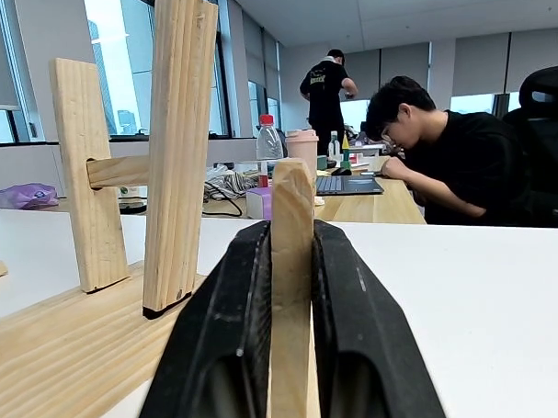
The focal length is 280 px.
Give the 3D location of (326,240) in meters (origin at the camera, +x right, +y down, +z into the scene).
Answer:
(0.014, 0.009, 0.079)

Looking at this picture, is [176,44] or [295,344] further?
[176,44]

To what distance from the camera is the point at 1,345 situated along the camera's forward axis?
18.8 centimetres

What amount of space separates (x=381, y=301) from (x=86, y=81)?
300 millimetres

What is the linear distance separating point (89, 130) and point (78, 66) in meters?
0.053

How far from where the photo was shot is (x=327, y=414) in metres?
0.058

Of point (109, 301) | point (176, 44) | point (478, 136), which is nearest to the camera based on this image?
point (176, 44)

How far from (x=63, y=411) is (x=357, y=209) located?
1.803 ft

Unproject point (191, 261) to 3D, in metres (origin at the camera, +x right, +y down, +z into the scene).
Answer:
(-0.068, 0.041, 0.216)

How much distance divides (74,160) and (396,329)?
28.0 cm

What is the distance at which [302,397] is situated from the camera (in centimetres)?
9.1

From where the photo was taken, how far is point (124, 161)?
0.760 feet

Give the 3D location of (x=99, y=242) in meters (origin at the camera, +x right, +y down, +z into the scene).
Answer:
(-0.164, 0.031, 0.259)

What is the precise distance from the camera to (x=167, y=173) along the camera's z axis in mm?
185

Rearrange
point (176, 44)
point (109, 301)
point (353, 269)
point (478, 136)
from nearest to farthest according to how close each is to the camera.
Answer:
point (353, 269) < point (176, 44) < point (109, 301) < point (478, 136)

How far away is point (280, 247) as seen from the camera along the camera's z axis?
0.273 ft

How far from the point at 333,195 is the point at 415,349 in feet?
2.297

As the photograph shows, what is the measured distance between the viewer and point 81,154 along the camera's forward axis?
0.811 ft

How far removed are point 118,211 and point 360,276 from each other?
27.1 cm

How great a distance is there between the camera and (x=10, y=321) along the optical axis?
0.713 feet

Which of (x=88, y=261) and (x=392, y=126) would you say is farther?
(x=392, y=126)

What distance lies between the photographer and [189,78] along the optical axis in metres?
0.179
